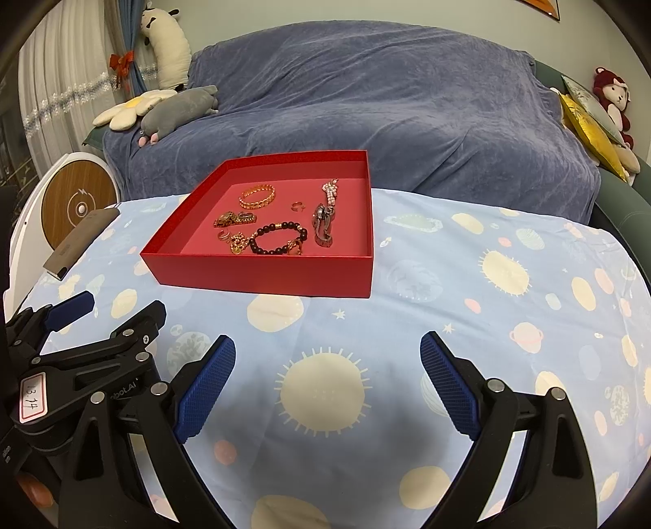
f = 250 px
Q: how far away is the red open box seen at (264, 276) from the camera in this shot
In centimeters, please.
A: 21.1cm
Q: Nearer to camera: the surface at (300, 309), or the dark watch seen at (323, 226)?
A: the surface at (300, 309)
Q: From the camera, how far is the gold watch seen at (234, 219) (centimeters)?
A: 31.7cm
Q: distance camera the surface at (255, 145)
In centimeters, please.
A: 74.1cm
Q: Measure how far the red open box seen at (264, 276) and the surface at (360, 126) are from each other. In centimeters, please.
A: 65.1cm
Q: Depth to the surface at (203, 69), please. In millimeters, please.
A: 1038mm
